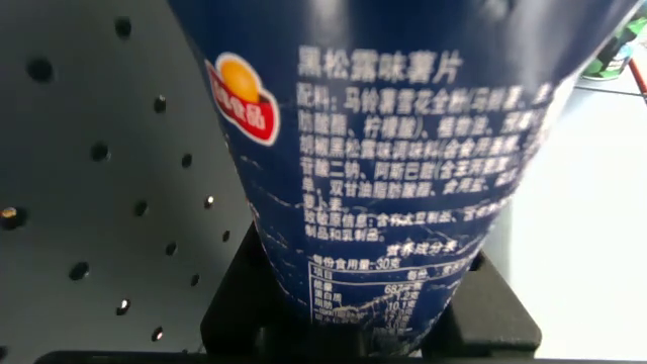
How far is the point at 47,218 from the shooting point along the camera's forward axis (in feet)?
0.28

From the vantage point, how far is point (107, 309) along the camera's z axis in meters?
0.10

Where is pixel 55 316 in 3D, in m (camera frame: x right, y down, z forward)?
(-0.073, 0.036, 0.089)

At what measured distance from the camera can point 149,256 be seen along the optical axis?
116 millimetres

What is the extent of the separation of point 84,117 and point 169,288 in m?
0.07

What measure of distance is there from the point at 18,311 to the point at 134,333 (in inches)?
1.63

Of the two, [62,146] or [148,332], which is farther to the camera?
[148,332]

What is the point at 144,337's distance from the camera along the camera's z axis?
0.12 m

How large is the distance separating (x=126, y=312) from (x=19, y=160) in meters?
0.06

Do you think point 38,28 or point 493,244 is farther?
point 493,244

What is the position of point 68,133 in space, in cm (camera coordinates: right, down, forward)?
(-6.7, -1.4, 8.6)

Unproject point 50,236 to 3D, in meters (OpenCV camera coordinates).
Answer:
(-0.071, 0.013, 0.085)

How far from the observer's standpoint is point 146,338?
12.2cm

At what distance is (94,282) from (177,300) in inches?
1.59

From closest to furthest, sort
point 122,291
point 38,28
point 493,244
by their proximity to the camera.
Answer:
point 38,28, point 122,291, point 493,244

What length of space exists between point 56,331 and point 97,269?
0.059 ft

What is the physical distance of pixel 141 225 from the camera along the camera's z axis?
0.11 m

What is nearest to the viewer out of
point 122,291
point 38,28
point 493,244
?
point 38,28

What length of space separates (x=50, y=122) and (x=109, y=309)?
60mm

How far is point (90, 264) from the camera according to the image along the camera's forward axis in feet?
0.32

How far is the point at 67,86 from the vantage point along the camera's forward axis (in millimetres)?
84

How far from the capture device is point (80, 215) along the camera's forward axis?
0.09m
